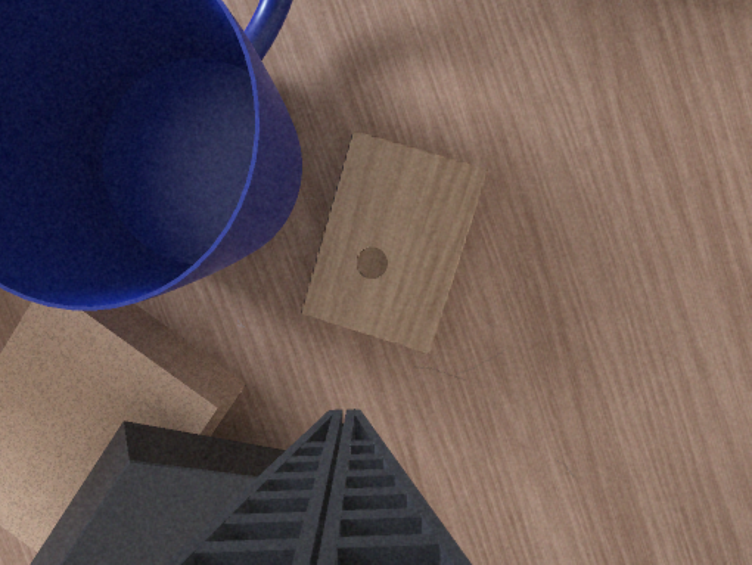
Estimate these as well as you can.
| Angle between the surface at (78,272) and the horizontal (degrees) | 85 |
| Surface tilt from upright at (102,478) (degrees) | 42 |
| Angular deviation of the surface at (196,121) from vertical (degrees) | 90 |
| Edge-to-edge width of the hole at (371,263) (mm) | 12 |
